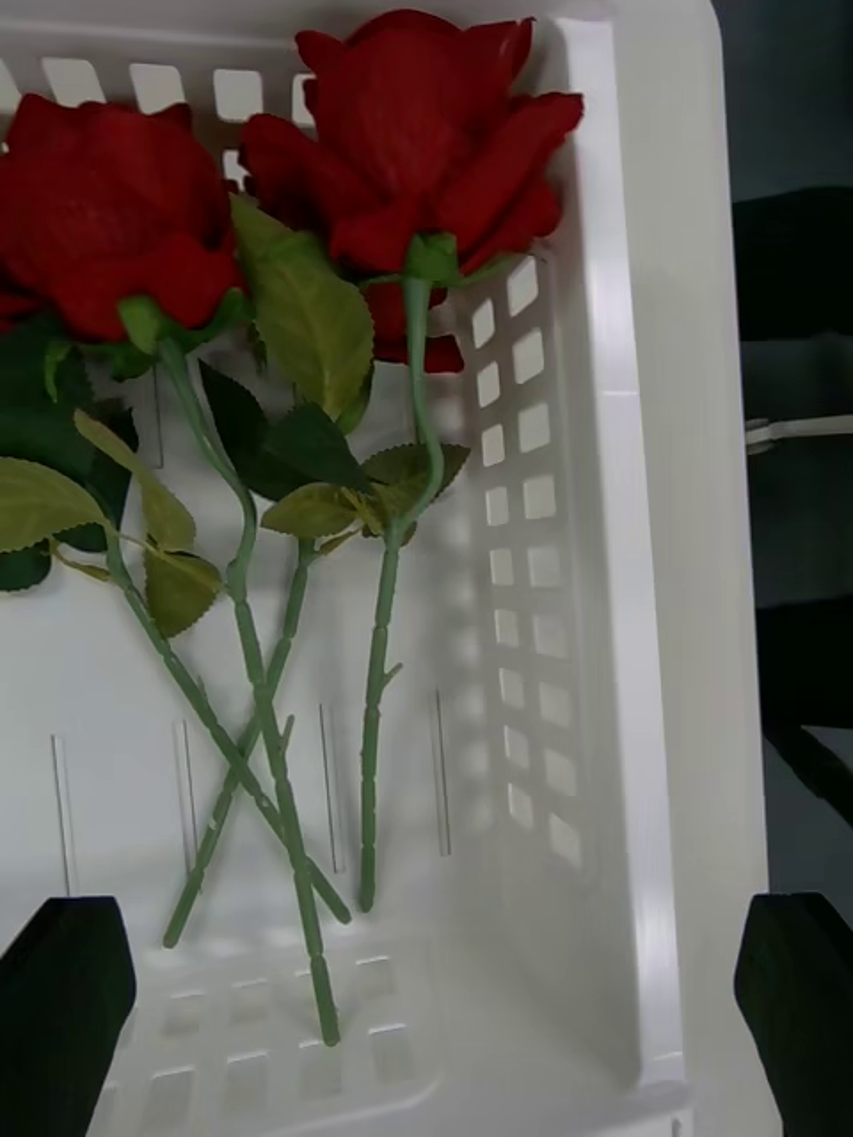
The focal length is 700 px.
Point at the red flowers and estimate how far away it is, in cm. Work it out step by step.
Position in the image: (381, 162)
Edges: (242, 152), (570, 134)
Span in the image = √((570 - 242)² + (152 - 134)²) = 328 px
True span ≈ 9.9 cm
Depth = focal length × true span / span in the image = 700 × 9.9 / 328 = 21.1 cm
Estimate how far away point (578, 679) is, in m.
0.233
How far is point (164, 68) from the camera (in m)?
0.215
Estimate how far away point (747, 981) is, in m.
0.100
